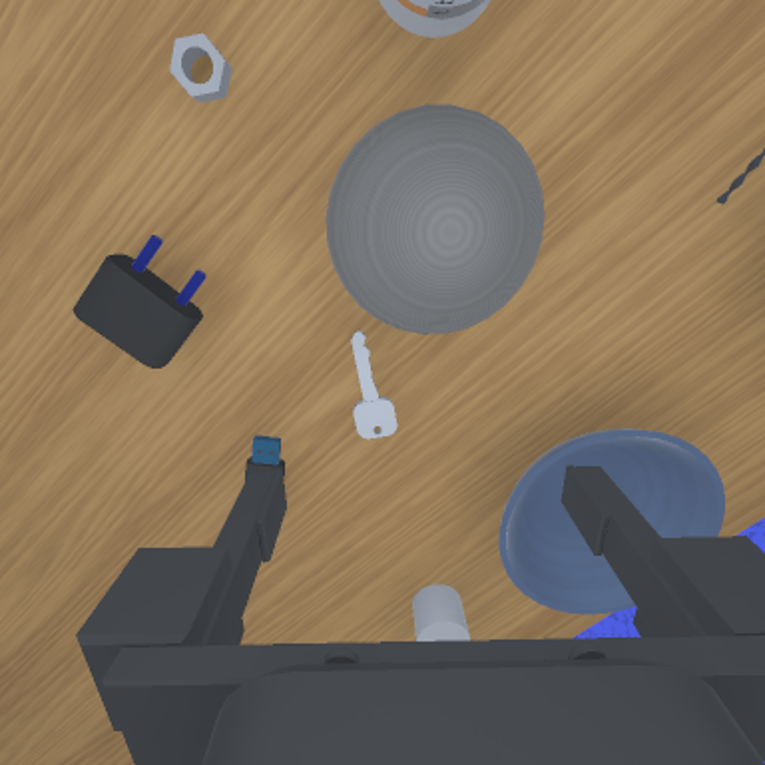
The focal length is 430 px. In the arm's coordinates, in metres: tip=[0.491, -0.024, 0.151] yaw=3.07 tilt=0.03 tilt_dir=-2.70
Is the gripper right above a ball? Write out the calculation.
Ball: pixel (435, 220)
Going straight down, the gripper lands at: (403, 385)
Gap right in the image ~ 0.003 m
Gap up in the image ~ 0.069 m
Image right, in the arm's axes = (cos(yaw), sin(yaw)) = (cos(3.07), sin(3.07)) = (-0.997, 0.072)
Image up, in the arm's axes = (-sin(yaw), cos(yaw)) = (-0.072, -0.997)
Move = gap right * image right + gap up * image up = 0.003 * (-0.997, 0.072) + 0.069 * (-0.072, -0.997) = (-0.008, -0.069) m
Target = tip + move = (0.491, -0.024) + (-0.008, -0.069) = (0.483, -0.093) m
Distance to move = sqrt((-0.008)**2 + (-0.069)**2) = 0.069 m
Lined up (within 0.02 m)? 0.069 >= 0.02, so no
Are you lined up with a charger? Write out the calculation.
Charger: pixel (140, 307)
Going straight down, the gripper lands at: (403, 385)
Gap right in the image ~ -0.098 m
Gap up in the image ~ 0.041 m
Image right, in the arm's axes = (cos(yaw), sin(yaw)) = (cos(3.07), sin(3.07)) = (-0.997, 0.072)
Image up, in the arm's axes = (-sin(yaw), cos(yaw)) = (-0.072, -0.997)
Move = gap right * image right + gap up * image up = -0.098 * (-0.997, 0.072) + 0.041 * (-0.072, -0.997) = (0.095, -0.048) m
Target = tip + move = (0.491, -0.024) + (0.095, -0.048) = (0.586, -0.072) m
Distance to move = sqrt(0.095**2 + (-0.048)**2) = 0.106 m
Lined up (within 0.02 m)? 0.106 >= 0.02, so no
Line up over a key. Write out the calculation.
Key: pixel (371, 401)
Going straight down, the gripper lands at: (403, 385)
Gap right in the image ~ -0.015 m
Gap up in the image ~ -0.005 m
Image right, in the arm's axes = (cos(yaw), sin(yaw)) = (cos(3.07), sin(3.07)) = (-0.997, 0.072)
Image up, in the arm's axes = (-sin(yaw), cos(yaw)) = (-0.072, -0.997)
Move = gap right * image right + gap up * image up = -0.015 * (-0.997, 0.072) + (-0.005) * (-0.072, -0.997) = (0.015, 0.004) m
Target = tip + move = (0.491, -0.024) + (0.015, 0.004) = (0.506, -0.020) m
Distance to move = sqrt(0.015**2 + 0.004**2) = 0.016 m
Lined up to begin with (within 0.02 m)? 0.016 < 0.02, so yes
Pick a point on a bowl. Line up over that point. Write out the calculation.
Bowl: pixel (648, 481)
Going straight down, the gripper lands at: (403, 385)
Gap right in the image ~ 0.116 m
Gap up in the image ~ -0.050 m
Image right, in the arm's axes = (cos(yaw), sin(yaw)) = (cos(3.07), sin(3.07)) = (-0.997, 0.072)
Image up, in the arm's axes = (-sin(yaw), cos(yaw)) = (-0.072, -0.997)
Move = gap right * image right + gap up * image up = 0.116 * (-0.997, 0.072) + (-0.050) * (-0.072, -0.997) = (-0.112, 0.058) m
Target = tip + move = (0.491, -0.024) + (-0.112, 0.058) = (0.379, 0.034) m
Distance to move = sqrt((-0.112)**2 + 0.058**2) = 0.126 m
Lined up to begin with (within 0.02 m)? 0.126 >= 0.02, so no
